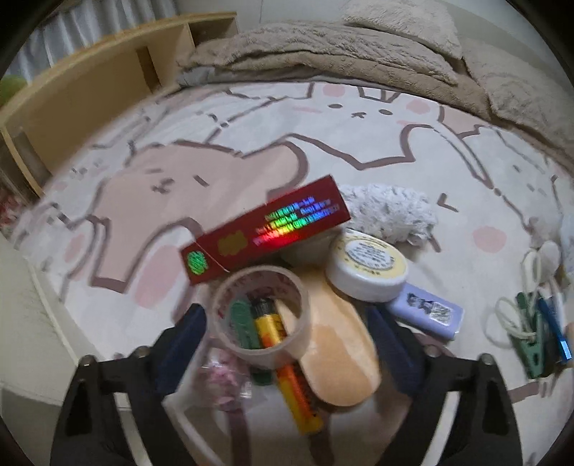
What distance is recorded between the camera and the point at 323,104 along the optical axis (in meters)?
0.323

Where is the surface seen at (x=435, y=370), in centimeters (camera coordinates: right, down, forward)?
(5.3, 4.3, 5.4)

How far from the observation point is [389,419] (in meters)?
0.085

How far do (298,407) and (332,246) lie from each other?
8.9 centimetres

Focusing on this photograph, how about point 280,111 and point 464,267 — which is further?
point 280,111

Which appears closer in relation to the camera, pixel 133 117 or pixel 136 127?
pixel 136 127

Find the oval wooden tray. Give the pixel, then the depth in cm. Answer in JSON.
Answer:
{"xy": [341, 351], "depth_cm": 9.8}

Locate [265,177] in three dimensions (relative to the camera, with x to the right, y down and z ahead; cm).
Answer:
(-2.0, -7.1, 22.1)

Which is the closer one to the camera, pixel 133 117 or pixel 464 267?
pixel 464 267

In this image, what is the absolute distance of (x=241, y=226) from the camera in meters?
0.101

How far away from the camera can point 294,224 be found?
0.098 metres

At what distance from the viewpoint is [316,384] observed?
90mm

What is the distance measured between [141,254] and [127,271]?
0.022m

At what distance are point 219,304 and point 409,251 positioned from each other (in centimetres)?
13.2

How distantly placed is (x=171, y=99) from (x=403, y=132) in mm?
600

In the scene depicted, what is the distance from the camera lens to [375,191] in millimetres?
138

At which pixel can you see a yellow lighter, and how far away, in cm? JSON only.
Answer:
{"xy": [299, 398], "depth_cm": 8.8}

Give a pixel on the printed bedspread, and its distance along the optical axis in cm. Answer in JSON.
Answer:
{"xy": [222, 151], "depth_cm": 27.0}

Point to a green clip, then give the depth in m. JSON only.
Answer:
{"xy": [246, 324], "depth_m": 0.105}

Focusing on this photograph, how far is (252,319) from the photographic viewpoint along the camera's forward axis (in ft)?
0.355

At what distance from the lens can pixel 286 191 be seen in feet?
0.671
